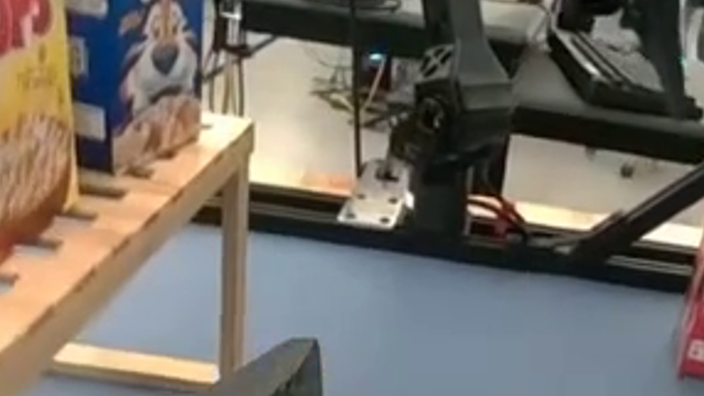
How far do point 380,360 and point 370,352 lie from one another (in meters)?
0.012

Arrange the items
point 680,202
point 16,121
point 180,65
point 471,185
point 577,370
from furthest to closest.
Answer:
point 471,185
point 680,202
point 577,370
point 180,65
point 16,121

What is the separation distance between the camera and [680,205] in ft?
2.121

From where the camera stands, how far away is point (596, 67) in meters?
1.115

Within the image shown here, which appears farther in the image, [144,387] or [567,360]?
[567,360]

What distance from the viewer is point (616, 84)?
1.045 metres

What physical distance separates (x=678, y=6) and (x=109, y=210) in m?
0.332

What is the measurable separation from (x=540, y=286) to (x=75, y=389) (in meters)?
0.370

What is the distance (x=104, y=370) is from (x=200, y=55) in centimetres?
21.8

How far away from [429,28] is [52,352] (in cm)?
47.9

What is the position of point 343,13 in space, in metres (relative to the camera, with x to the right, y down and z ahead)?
(-0.007, -0.244, 1.082)

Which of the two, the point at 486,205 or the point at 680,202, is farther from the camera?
the point at 486,205

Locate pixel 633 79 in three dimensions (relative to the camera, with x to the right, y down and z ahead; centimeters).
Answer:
(38.8, -16.3, 106.2)

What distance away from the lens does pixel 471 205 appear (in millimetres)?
724

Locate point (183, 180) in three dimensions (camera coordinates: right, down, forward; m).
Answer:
(-0.069, -0.007, 0.348)

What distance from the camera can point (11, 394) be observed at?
0.734ft

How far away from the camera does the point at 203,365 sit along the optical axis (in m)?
0.503

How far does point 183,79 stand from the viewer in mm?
375

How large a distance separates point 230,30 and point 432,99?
60.0 centimetres

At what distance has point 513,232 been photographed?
2.359 feet

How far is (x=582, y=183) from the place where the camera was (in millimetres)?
2500

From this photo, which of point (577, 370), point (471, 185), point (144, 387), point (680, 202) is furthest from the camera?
point (471, 185)

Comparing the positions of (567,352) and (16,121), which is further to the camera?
(567,352)
